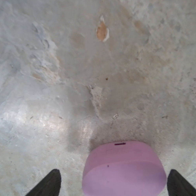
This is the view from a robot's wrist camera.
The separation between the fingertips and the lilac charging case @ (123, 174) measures 13 millimetres.
